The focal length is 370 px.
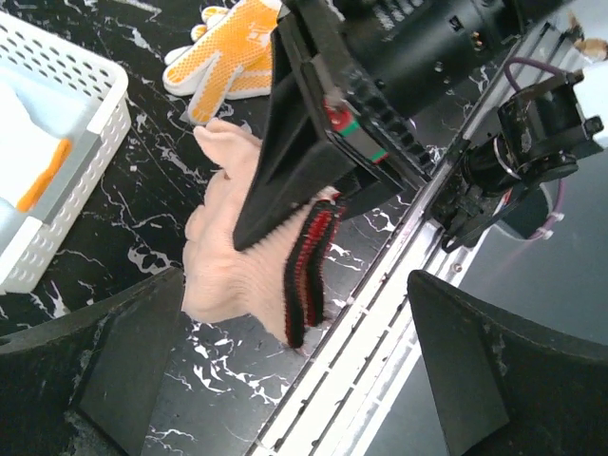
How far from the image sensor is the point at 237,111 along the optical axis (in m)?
0.417

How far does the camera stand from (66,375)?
0.248 feet

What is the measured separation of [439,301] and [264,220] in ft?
0.301

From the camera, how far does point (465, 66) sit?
0.158 meters

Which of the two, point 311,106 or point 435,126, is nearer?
point 311,106

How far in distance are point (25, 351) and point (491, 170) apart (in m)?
0.438

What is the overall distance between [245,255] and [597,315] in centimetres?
47.1

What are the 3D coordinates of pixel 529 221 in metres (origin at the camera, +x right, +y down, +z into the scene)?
(0.290, -0.012, 0.459)

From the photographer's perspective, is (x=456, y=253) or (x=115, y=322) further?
(x=456, y=253)

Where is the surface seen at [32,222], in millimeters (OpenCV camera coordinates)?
(-192, -6, 267)

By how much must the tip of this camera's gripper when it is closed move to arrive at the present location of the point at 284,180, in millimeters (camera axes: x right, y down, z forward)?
(-5, -42, 27)

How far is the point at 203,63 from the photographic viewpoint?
400 mm

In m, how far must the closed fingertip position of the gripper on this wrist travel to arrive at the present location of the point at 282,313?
0.030

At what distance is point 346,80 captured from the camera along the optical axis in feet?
0.459

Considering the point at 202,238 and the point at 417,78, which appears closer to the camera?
the point at 417,78

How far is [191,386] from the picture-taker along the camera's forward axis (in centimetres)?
33.9

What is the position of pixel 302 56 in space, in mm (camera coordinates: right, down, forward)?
(3, -82, 174)

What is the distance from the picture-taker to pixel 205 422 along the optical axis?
33.4cm

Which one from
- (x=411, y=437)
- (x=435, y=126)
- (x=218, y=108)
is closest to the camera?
(x=411, y=437)

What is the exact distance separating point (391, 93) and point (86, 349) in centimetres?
14.7

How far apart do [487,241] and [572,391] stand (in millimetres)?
422

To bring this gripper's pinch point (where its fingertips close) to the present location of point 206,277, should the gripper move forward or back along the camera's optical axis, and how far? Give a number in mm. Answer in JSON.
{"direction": "forward", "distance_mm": 56}

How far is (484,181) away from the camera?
423 mm

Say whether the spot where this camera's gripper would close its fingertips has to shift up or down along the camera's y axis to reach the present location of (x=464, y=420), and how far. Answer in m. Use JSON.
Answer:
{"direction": "down", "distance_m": 0.032}

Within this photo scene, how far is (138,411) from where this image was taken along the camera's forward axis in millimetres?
109

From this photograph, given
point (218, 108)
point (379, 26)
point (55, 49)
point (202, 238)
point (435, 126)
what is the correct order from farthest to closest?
point (435, 126) > point (218, 108) > point (55, 49) > point (202, 238) > point (379, 26)

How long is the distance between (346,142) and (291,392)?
0.928ft
